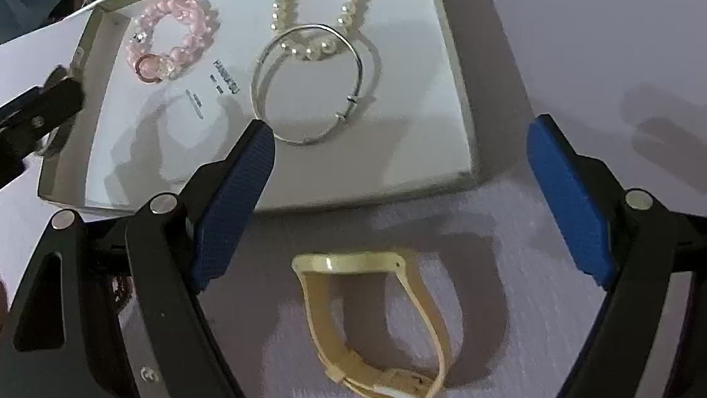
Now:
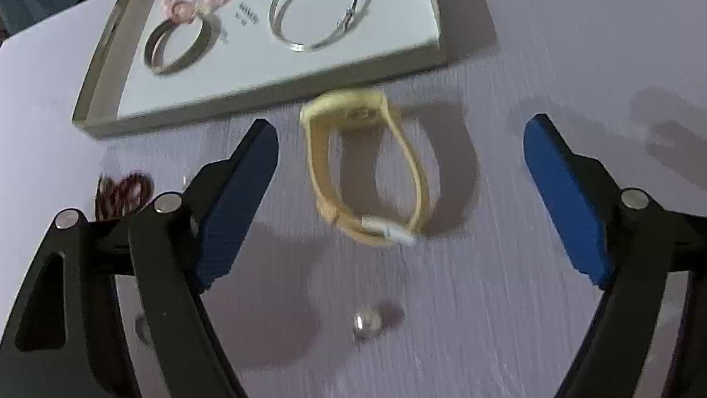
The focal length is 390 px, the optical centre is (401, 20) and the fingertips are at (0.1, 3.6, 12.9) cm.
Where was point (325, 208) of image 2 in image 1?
[330, 370]
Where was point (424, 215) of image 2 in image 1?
[445, 379]
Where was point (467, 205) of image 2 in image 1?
[493, 357]
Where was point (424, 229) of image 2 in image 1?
[445, 387]
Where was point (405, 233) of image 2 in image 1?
out of view
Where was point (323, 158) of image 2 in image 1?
[325, 311]
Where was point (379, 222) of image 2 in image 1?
[394, 391]
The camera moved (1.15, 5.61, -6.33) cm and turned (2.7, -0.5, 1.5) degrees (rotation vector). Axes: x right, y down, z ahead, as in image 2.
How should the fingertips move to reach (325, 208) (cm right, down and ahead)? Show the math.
In image 1: (330, 370)
Lens distortion: too large to triangulate
Depth ≈ 16.1 cm
Right of the camera ≈ -3.5 cm
Down from the camera ≈ 8.6 cm
From the fingertips = (right, down, depth) - fingertips = (-3.5, 8.6, 16.1) - (0.1, 3.6, 12.9) = (-3.6, 5.0, 3.2) cm
Is that point where the fingertips would close? no
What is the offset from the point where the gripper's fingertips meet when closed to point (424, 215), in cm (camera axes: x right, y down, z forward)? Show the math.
In image 1: (445, 379)
Lens distortion: too large to triangulate
Depth ≈ 15.8 cm
Right of the camera ≈ 1.0 cm
Down from the camera ≈ 8.7 cm
From the fingertips = (right, down, depth) - fingertips = (1.0, 8.7, 15.8) - (0.1, 3.6, 12.9) = (0.9, 5.1, 2.9) cm
Is that point where the fingertips would close? no
